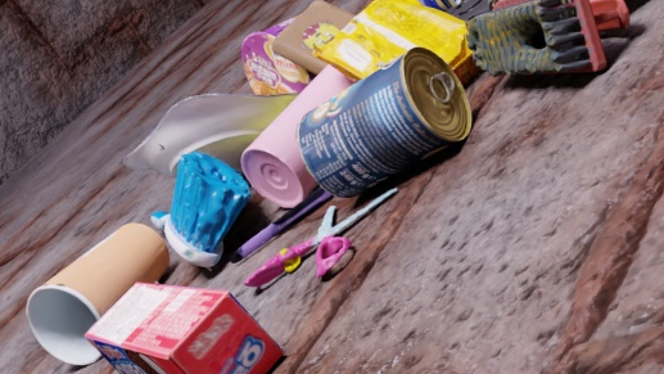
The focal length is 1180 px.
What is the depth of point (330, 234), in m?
0.83
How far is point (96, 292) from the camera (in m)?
0.99
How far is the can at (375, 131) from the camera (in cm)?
87.0
